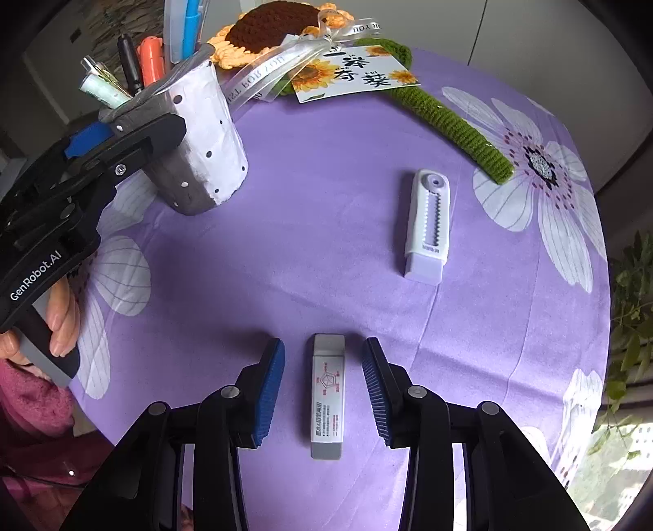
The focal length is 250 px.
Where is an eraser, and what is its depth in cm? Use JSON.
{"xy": [327, 393], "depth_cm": 11.2}
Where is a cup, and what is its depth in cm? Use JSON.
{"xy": [200, 151], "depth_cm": 11.0}
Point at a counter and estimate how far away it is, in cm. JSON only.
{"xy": [326, 228], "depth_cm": 14.6}
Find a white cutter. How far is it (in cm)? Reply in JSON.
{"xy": [426, 226], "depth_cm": 13.0}
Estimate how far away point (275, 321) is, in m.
0.13
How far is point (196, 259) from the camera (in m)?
0.14
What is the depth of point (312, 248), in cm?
14.3
